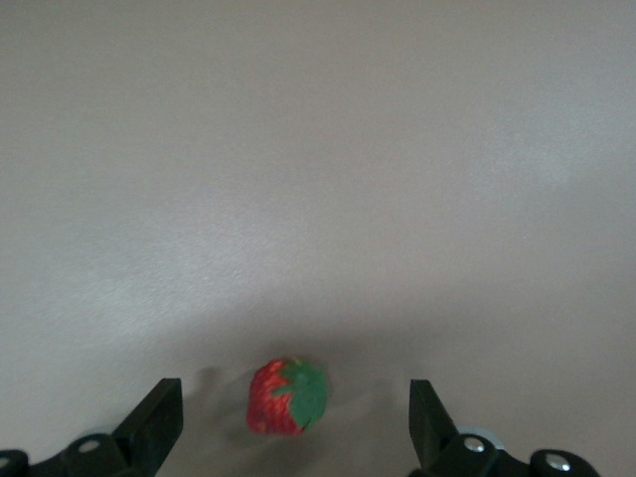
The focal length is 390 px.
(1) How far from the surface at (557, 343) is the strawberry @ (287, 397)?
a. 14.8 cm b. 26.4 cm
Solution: a.
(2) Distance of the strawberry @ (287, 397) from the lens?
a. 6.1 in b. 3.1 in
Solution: a.
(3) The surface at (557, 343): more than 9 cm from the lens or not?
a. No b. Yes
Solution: b.
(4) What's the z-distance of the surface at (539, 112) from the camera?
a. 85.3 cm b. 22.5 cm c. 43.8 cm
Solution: b.
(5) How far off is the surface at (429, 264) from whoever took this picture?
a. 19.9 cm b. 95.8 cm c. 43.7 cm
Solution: a.
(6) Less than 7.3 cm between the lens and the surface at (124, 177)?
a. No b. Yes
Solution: a.
